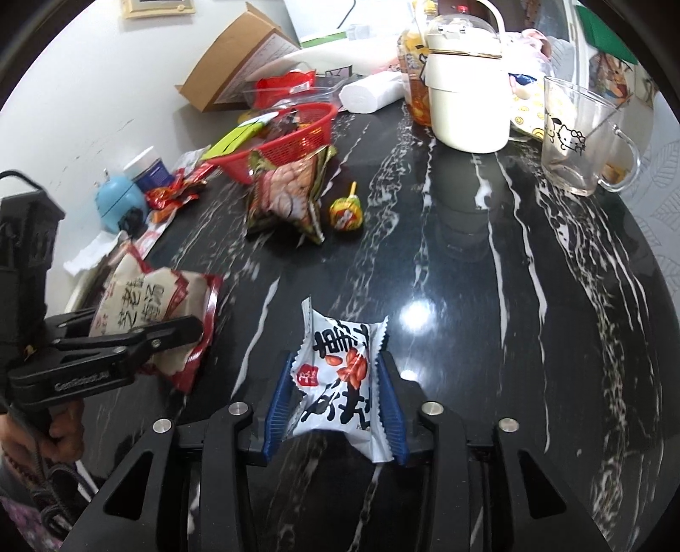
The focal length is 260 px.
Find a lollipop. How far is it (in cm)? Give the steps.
Pixel: (347, 212)
Endpoints: (327, 211), (361, 204)
Apparent size = sqrt((361 - 327)**2 + (211 - 204)**2) = 35 px
True size ~ 2.6 cm
Depth = focal length * true size / apparent size = 260 * 2.6 / 35 = 19.3 cm
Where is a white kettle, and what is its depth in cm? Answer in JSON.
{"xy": [468, 98], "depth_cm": 18.2}
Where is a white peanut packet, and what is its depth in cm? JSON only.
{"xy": [336, 382], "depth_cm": 10.2}
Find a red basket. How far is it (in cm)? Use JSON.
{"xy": [298, 140], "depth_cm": 23.9}
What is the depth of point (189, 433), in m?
0.06
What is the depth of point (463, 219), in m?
0.18
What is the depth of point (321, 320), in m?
0.12
